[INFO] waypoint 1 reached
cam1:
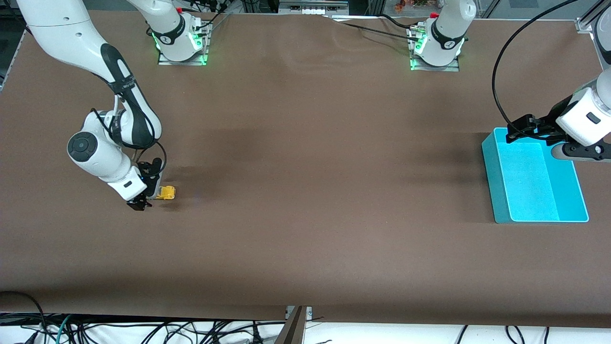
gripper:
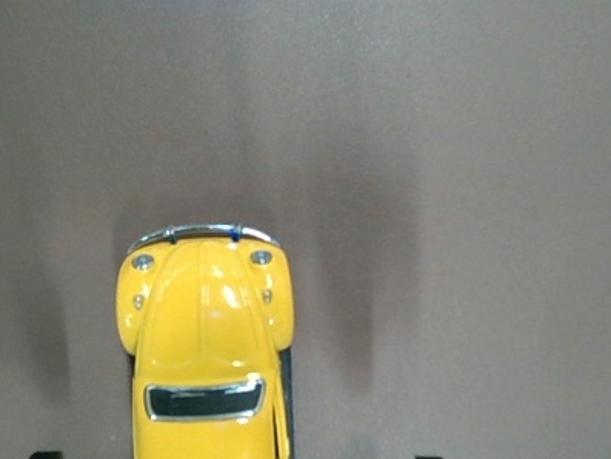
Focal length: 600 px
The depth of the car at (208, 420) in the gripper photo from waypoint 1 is 0.140 metres.
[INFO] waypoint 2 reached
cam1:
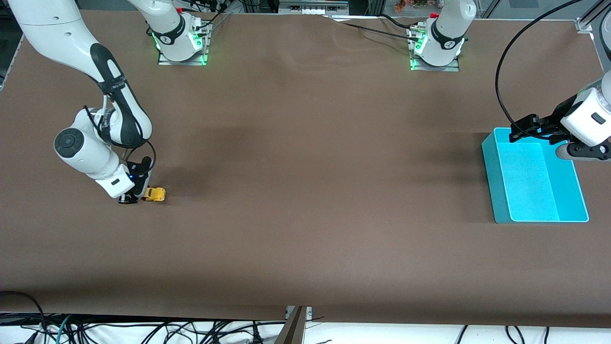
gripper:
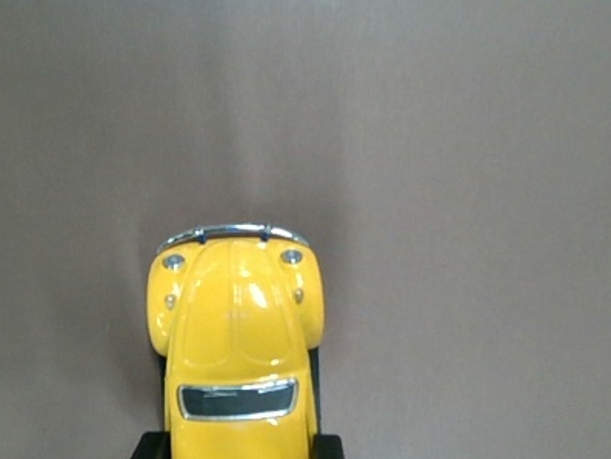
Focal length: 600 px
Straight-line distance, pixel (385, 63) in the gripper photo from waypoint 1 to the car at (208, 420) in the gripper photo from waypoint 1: 0.107 metres.
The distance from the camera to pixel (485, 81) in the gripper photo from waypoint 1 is 0.173 metres.
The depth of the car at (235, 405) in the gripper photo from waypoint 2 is 0.138 metres.
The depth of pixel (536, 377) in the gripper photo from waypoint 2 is 0.185 metres.
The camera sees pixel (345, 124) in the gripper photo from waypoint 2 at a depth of 0.170 metres.
